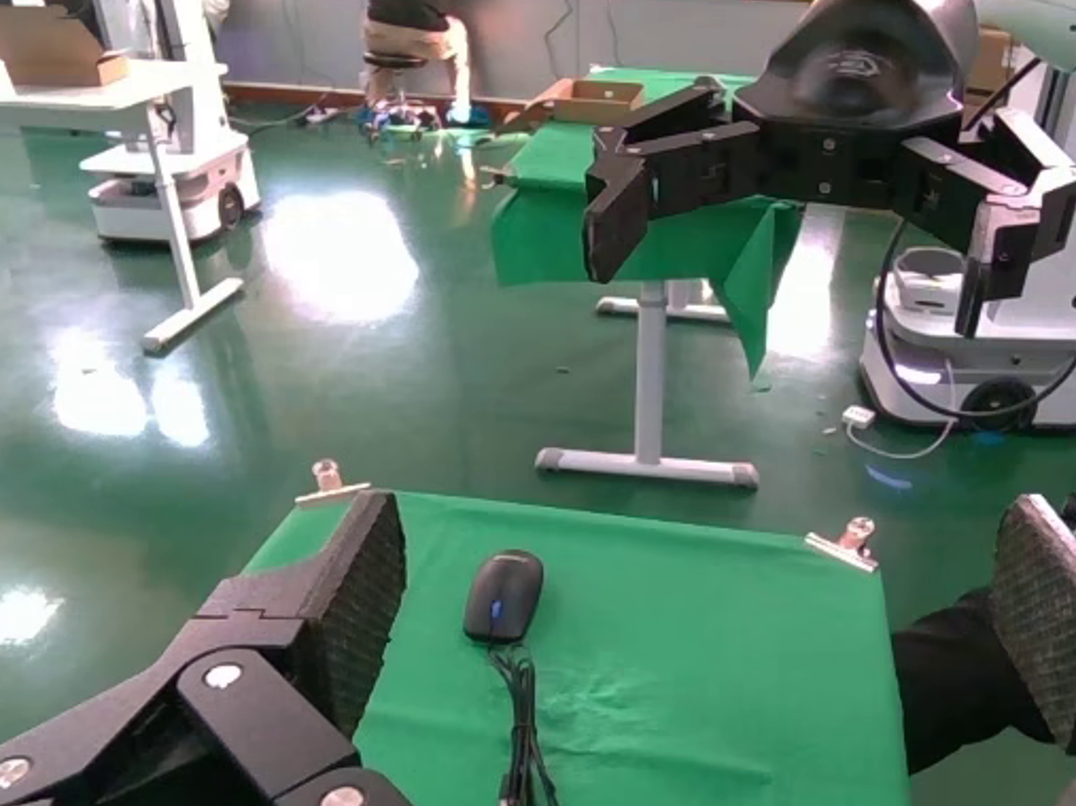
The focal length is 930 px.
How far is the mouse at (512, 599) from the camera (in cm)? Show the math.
Physical size ~ 5.8 cm
Endpoints: (471, 586), (536, 607)
Size in the image = sqrt((536 - 471)**2 + (607 - 586)**2) = 68 px
Depth = focal length * physical size / size in the image = 930 * 5.8 / 68 = 79.3 cm
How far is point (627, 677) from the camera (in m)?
0.740
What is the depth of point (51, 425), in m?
2.489
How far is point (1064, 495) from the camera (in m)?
2.302
